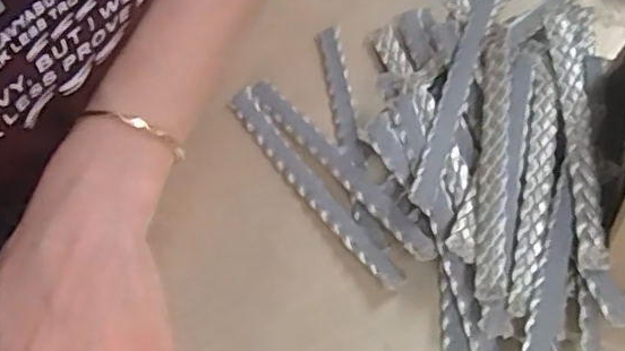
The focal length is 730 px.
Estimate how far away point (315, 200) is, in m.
0.359
